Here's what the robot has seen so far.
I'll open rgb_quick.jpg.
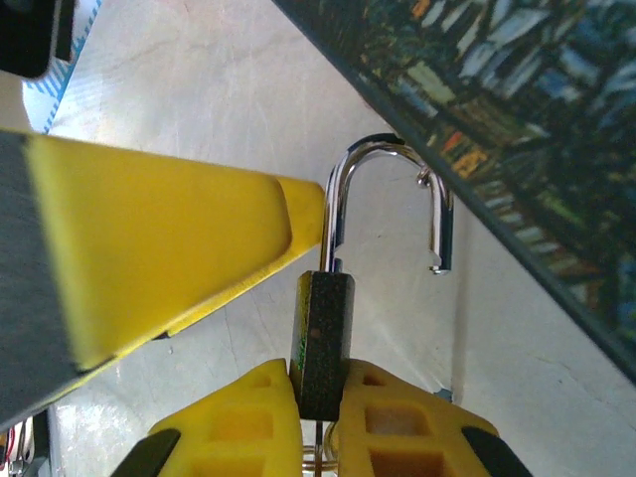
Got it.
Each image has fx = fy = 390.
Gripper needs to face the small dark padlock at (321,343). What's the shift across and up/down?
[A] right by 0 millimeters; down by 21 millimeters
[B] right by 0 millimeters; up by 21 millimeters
B
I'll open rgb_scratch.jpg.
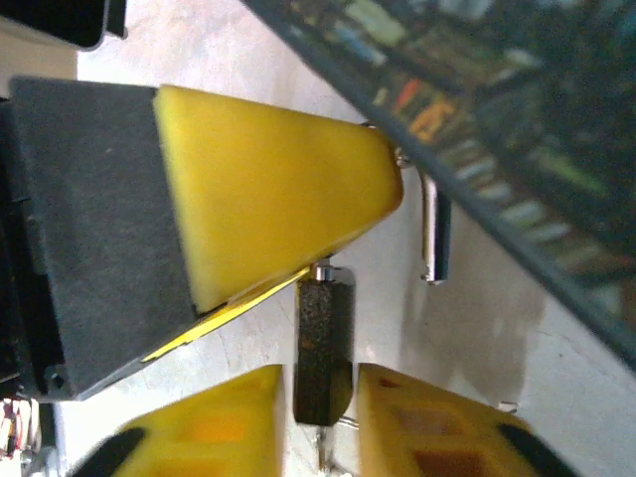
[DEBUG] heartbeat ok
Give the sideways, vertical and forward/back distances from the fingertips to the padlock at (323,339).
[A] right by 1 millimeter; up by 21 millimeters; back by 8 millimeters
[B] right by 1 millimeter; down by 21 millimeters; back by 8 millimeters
A
